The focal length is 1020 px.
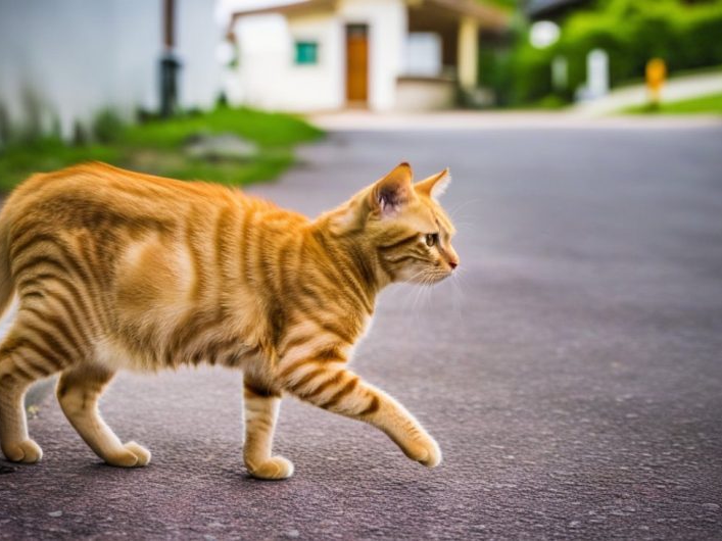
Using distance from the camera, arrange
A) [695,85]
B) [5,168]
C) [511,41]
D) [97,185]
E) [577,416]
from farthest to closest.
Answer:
[511,41]
[695,85]
[5,168]
[577,416]
[97,185]

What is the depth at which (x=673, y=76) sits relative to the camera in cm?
2871

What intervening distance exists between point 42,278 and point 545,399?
2.32m

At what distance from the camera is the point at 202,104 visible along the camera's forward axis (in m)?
21.5

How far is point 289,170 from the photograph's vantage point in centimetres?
1243

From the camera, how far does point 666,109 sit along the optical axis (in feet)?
72.3

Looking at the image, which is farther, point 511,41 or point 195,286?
point 511,41

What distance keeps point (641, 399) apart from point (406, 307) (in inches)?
93.1

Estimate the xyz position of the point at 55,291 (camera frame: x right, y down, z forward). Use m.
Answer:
(-0.97, 0.07, 3.21)

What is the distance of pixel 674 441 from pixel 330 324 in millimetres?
1546

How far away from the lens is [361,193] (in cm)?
354

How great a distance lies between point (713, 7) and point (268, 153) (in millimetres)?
19597

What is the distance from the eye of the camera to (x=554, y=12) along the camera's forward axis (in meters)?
39.2

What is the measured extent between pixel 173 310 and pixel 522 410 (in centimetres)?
174

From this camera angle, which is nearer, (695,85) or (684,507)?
(684,507)

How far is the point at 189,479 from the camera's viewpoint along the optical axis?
334 cm

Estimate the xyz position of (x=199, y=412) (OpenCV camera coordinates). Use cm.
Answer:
(-66, 59, 418)

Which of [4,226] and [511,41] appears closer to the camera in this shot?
[4,226]

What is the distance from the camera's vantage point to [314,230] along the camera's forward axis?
11.7 ft

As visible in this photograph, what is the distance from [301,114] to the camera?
24.8 m

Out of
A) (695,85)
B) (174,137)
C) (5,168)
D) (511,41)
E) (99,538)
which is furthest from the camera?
(511,41)

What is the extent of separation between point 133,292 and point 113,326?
12cm

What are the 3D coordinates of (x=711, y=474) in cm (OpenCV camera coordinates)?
(122, 71, 354)
